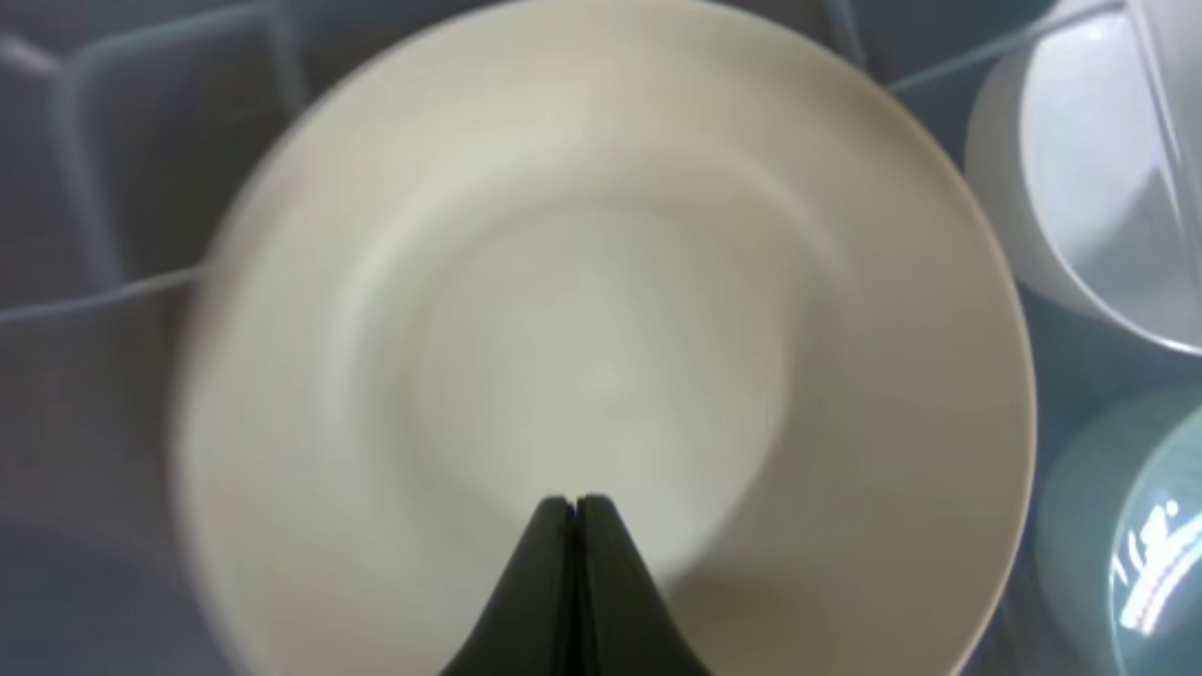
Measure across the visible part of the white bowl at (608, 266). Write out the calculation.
Physical span: about 20.2 cm
Edge pixels: (193, 333), (1024, 333)
Span in pixels = 1024 - 193 = 831 px
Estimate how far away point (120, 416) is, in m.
0.22
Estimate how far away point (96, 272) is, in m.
0.22
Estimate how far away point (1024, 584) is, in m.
0.23
